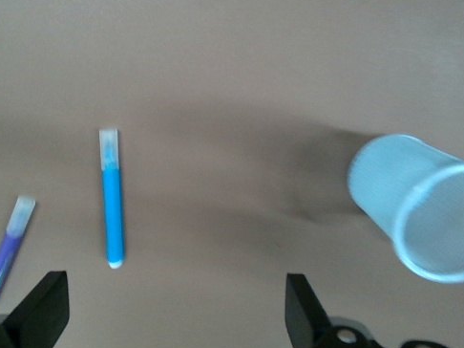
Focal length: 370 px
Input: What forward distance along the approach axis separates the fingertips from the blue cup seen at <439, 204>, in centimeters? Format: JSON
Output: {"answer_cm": 16.0}
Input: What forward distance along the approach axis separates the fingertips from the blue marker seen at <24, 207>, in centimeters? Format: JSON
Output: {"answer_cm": 17.2}
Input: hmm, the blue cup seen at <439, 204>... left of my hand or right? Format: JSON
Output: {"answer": "right"}
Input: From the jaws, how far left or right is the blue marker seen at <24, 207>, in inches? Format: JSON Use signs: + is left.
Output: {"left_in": 6.0}
